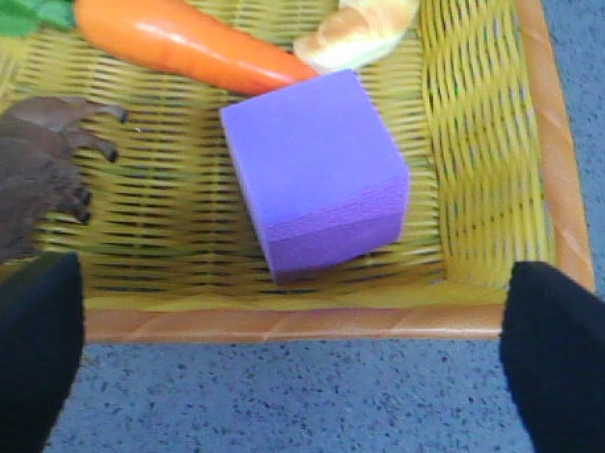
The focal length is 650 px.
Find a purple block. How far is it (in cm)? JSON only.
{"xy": [322, 176], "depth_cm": 24.3}
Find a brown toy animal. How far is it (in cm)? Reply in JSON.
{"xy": [15, 173], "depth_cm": 26.9}
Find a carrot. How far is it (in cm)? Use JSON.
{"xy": [126, 15], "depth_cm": 31.4}
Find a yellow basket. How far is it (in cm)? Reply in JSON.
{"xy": [466, 94], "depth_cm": 31.3}
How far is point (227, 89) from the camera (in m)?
0.321
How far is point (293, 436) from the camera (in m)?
0.267
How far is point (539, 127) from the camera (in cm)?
26.6
